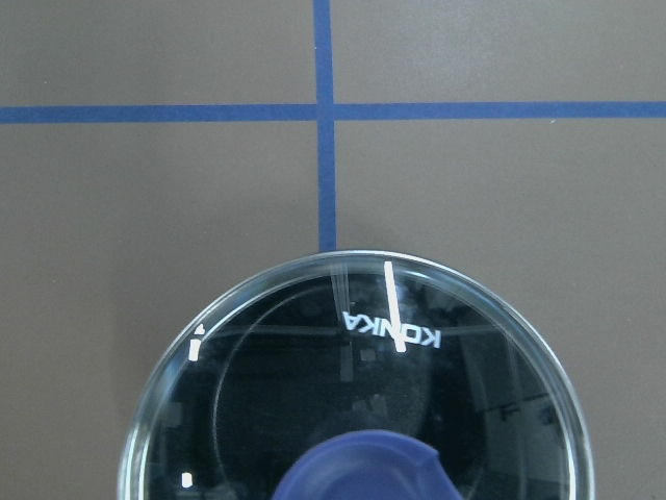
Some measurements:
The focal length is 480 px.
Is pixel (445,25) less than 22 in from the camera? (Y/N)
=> Y
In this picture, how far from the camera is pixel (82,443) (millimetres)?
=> 266 mm
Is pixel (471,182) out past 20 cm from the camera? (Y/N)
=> Y
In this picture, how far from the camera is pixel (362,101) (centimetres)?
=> 28.5 cm
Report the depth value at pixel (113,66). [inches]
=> 11.1 in
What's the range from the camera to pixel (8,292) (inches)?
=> 10.7 in
